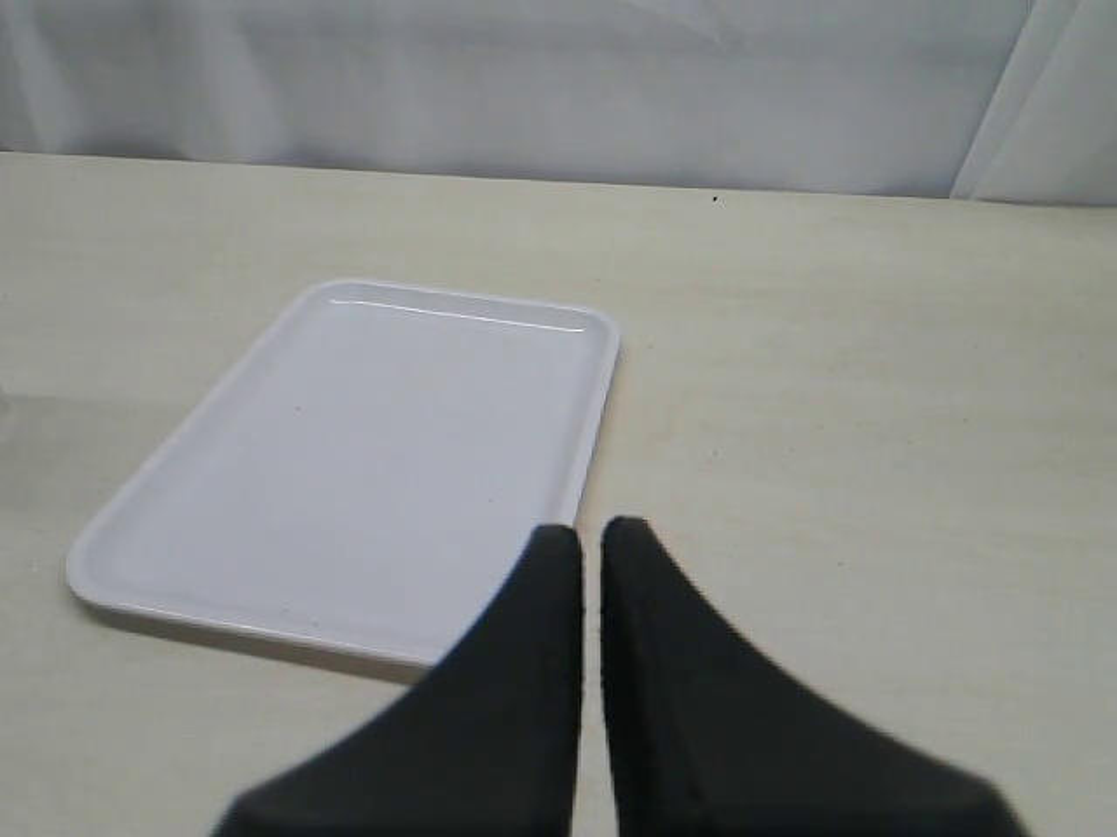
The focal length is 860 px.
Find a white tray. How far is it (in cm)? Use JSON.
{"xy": [346, 497], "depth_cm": 39.2}
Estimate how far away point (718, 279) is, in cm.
56.6
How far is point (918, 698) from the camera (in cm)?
31.4
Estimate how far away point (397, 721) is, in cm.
6.8
